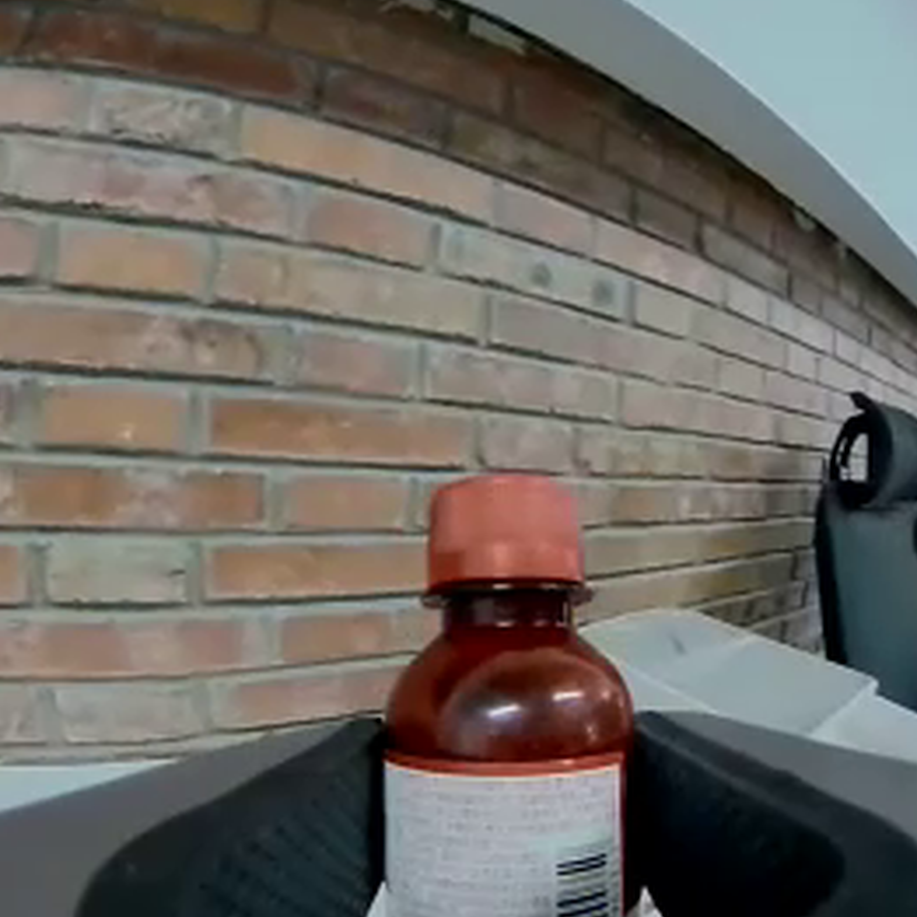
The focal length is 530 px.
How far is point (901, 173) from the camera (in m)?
0.668
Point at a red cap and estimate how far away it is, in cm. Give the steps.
Location: (498, 526)
Edge pixels: (433, 533), (580, 526)
Span in the image = sqrt((580 - 433)**2 + (533 - 526)**2) = 147 px
Real span ~ 2.6 cm
Distance from the camera = focal length * real span / span in the image = 530 * 2.6 / 147 = 9.4 cm
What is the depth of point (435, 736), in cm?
7.3
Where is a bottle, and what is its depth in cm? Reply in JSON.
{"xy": [512, 894], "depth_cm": 6.6}
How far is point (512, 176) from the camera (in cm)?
47.1
